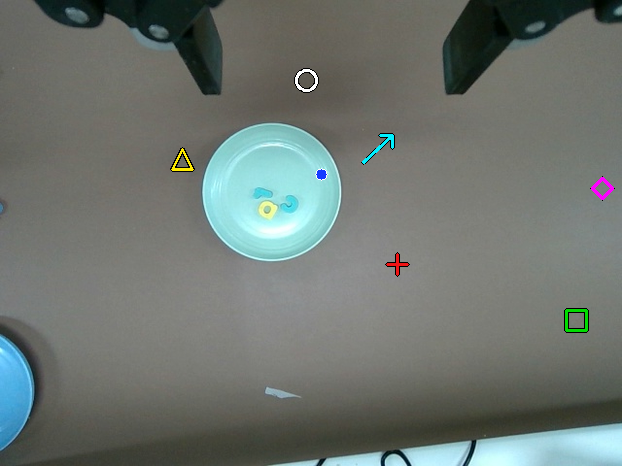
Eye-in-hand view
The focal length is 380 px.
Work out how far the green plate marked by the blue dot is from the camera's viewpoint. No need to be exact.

about 22 inches

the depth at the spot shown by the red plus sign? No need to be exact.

about 22 inches

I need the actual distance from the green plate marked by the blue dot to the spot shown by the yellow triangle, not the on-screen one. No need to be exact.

about 8 inches

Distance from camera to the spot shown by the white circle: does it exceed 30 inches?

no

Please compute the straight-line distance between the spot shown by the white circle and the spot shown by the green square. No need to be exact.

about 22 inches

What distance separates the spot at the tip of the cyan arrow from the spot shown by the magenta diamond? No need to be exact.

about 13 inches

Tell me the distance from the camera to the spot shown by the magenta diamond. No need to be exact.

about 22 inches

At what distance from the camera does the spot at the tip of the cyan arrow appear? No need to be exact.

about 22 inches

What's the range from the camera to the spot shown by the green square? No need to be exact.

about 22 inches

